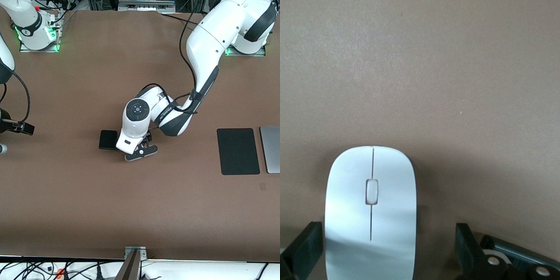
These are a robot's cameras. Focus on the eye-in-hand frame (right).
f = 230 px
From the fingertips, how would one move along the gripper's axes to arrive at the mouse seen at (x=371, y=213)? -> left: 10 millimeters, up: 19 millimeters and back: 20 millimeters
